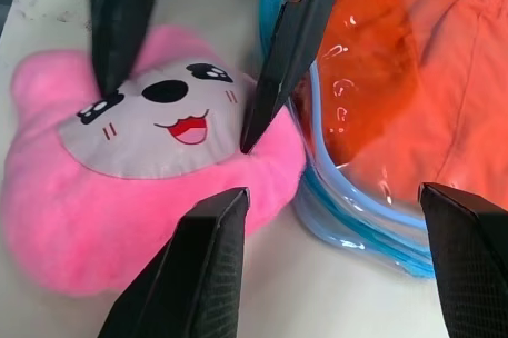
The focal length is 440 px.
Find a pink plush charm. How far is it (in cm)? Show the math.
Pixel: (105, 174)
Endpoints: (3, 188), (294, 125)
Span in the image = sqrt((294 - 3)^2 + (188 - 125)^2) = 298 px
Physical span: about 9.3 cm
Depth = focal length * physical span / span in the image = 440 * 9.3 / 298 = 13.7 cm
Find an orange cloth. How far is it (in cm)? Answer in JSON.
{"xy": [446, 89], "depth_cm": 21.1}
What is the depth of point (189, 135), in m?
0.137
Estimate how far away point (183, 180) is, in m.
0.133
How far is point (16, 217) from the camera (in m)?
0.123
